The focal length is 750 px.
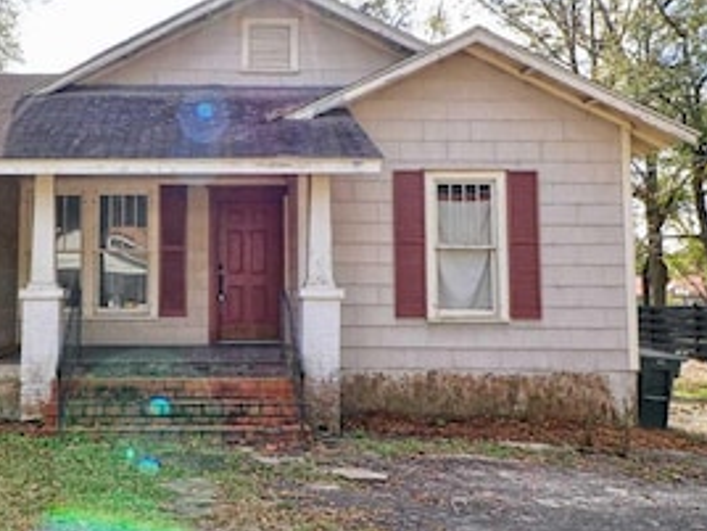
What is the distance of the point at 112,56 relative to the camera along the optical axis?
1001 centimetres

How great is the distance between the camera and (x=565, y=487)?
6.97 metres

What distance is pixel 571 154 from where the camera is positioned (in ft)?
31.7

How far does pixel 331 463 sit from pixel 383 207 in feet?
11.1

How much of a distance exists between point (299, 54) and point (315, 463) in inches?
239

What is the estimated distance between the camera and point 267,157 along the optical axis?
7904 millimetres

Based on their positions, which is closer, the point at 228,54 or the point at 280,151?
the point at 280,151

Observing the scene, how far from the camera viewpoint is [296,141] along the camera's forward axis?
27.4 ft

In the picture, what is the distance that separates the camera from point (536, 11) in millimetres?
21742

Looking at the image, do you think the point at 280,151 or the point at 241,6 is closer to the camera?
the point at 280,151

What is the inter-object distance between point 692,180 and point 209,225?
514 inches

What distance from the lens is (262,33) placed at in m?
10.6

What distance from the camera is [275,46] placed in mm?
10693

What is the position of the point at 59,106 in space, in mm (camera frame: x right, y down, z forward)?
(-3925, -2120, 9411)

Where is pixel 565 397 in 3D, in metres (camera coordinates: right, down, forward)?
(2.35, 1.54, 9.51)

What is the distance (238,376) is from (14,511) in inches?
137

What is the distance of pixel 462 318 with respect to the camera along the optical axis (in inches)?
367

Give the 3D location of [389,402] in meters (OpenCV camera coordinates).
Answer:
(0.34, 1.62, 9.21)

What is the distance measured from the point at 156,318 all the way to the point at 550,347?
4.97m

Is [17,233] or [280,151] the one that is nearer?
[280,151]

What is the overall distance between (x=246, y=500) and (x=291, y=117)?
484cm
